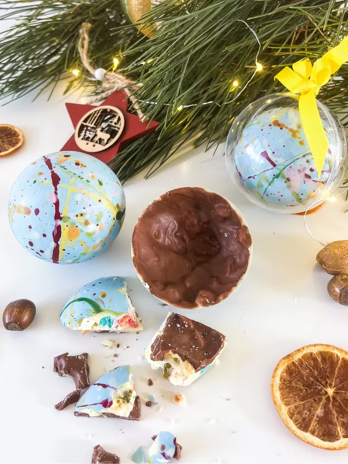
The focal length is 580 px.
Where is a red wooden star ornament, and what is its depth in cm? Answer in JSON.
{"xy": [105, 127], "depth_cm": 39.4}
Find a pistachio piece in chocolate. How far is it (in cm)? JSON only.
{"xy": [184, 348], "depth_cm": 31.8}
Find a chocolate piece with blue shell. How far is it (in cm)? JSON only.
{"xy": [102, 308], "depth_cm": 33.1}
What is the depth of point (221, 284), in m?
0.338
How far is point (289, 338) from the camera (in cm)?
33.5
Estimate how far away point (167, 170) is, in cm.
40.0
